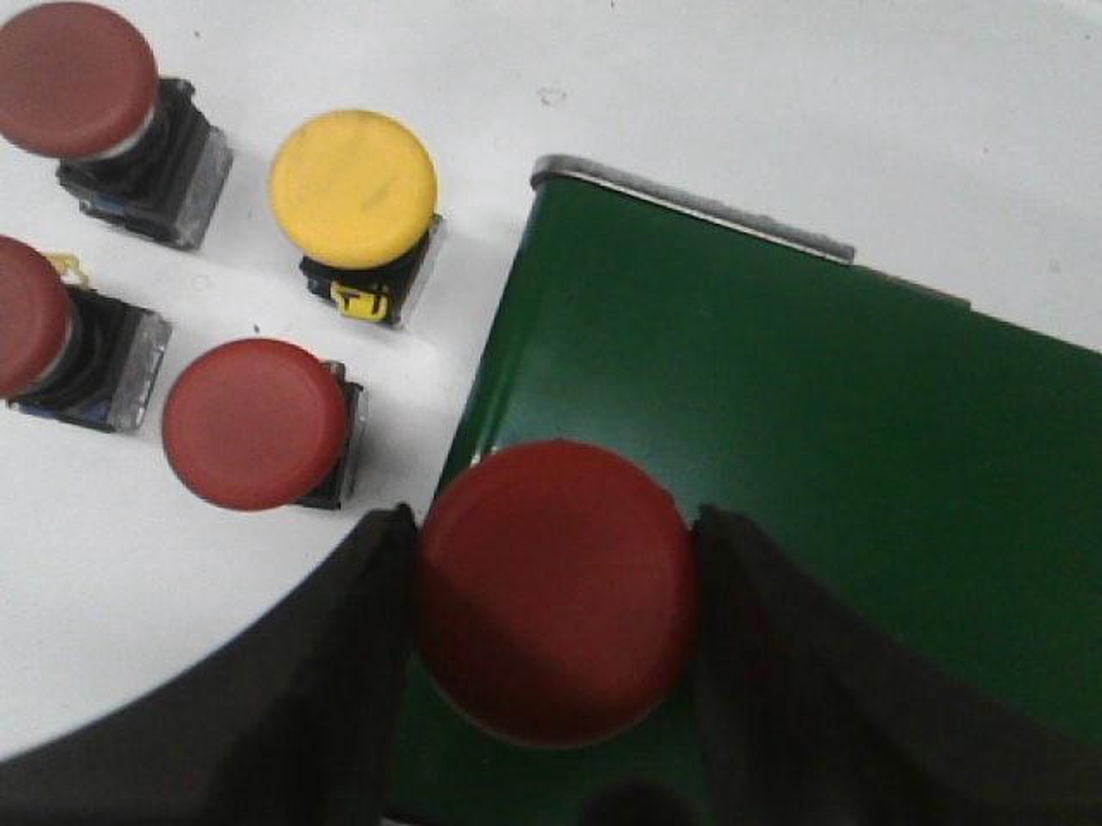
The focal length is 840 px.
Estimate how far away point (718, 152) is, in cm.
28.5
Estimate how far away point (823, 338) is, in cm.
20.6
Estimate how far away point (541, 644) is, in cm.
11.5
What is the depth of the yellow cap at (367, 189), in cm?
19.1
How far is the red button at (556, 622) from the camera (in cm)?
11.6
